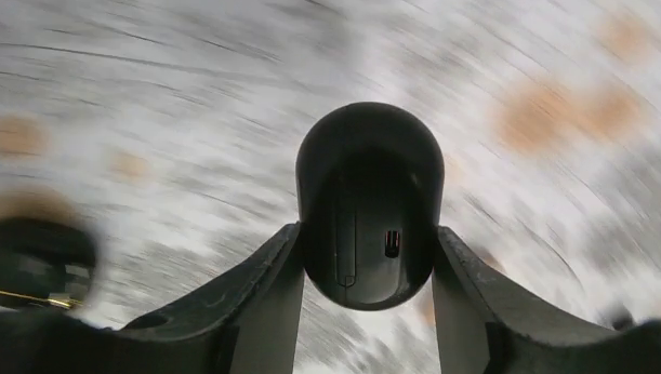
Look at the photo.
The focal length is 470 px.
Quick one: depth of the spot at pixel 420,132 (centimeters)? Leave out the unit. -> 11.4
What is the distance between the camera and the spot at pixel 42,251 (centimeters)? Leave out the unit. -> 21.5
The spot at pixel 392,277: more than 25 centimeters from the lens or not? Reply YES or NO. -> NO
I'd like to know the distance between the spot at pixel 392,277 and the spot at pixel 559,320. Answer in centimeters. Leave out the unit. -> 5.5
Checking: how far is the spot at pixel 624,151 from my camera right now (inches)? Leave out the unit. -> 9.1
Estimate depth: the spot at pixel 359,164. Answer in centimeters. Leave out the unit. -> 11.1
